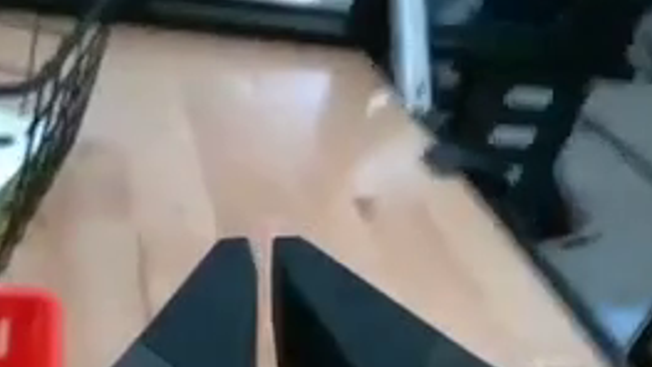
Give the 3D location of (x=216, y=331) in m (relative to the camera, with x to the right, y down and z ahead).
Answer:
(-0.011, 0.014, 0.077)

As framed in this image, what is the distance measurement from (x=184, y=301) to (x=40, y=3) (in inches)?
24.58

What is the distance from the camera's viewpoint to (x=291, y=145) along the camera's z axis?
0.56 metres

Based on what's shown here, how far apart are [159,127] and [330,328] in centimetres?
47.0

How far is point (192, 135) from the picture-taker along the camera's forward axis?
538 millimetres

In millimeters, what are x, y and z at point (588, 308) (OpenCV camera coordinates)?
(140, 67, 479)

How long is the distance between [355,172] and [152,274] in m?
0.19

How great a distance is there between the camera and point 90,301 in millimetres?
369

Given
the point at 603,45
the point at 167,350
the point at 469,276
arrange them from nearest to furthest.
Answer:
the point at 167,350, the point at 469,276, the point at 603,45

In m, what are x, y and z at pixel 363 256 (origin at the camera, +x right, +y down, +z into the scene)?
(0.018, 0.040, 0.462)

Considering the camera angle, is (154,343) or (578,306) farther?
(578,306)

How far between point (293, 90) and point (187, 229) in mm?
234

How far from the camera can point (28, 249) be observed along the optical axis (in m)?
0.39

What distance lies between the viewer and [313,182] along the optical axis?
0.52m

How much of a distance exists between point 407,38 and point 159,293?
37.7 centimetres

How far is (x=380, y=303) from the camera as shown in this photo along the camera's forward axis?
3.41 inches

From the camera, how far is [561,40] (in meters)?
0.85

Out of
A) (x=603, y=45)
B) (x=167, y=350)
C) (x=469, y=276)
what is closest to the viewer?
(x=167, y=350)

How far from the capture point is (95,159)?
476mm

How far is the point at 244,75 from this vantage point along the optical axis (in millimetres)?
646

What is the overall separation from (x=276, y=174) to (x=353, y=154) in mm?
75

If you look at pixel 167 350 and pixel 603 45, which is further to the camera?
pixel 603 45
